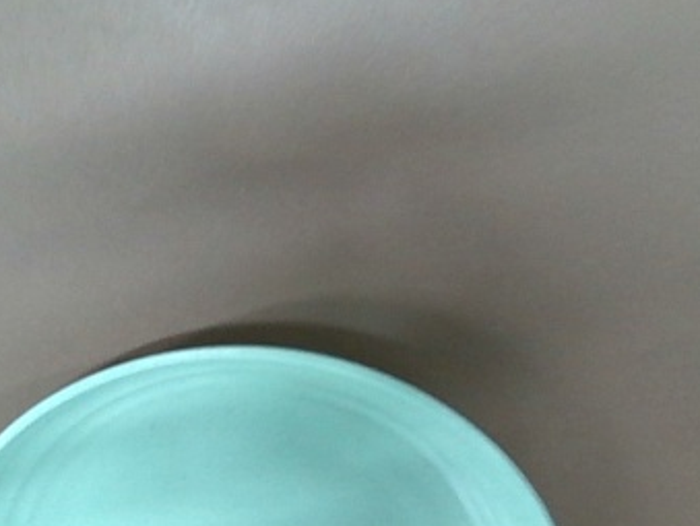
<question>Calculate the distance from the spot at (358, 254) to the spot at (434, 188).
(a) 1.4 centimetres
(b) 2.8 centimetres</question>
<answer>b</answer>
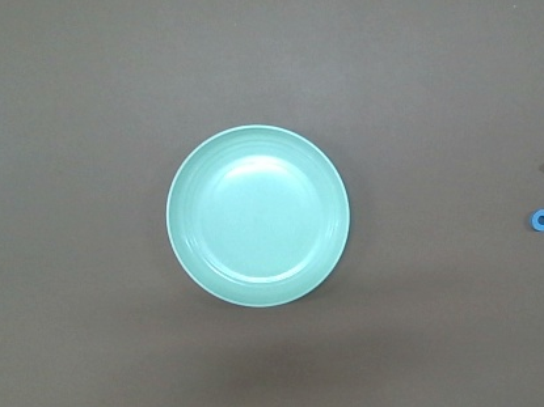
<question>Calculate the distance from the spot at (410, 26) to the spot at (57, 265).
(a) 22.8 centimetres
(b) 5.2 centimetres
(c) 47.7 centimetres
(d) 10.9 centimetres</question>
<answer>c</answer>
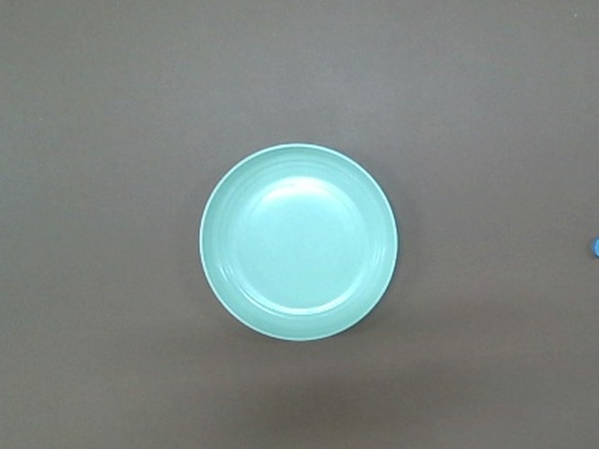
<question>Calculate the distance from the spot at (588, 244) to the spot at (496, 55).
(a) 4.7 centimetres
(b) 10.2 centimetres
(c) 2.2 centimetres
(d) 21.9 centimetres</question>
<answer>d</answer>
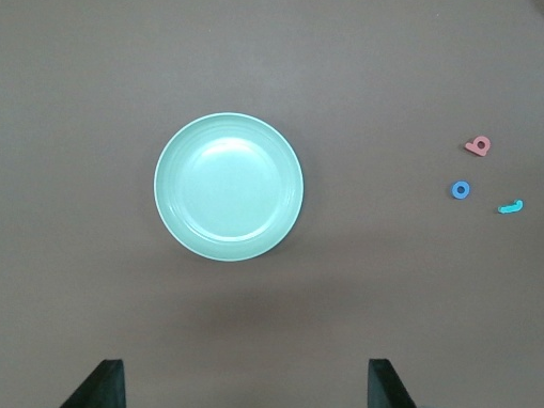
<question>Calculate the distance from the spot at (182, 84) to the spot at (379, 32).
(a) 27.4 centimetres
(b) 8.2 centimetres
(c) 4.5 centimetres
(d) 15.0 centimetres</question>
<answer>a</answer>
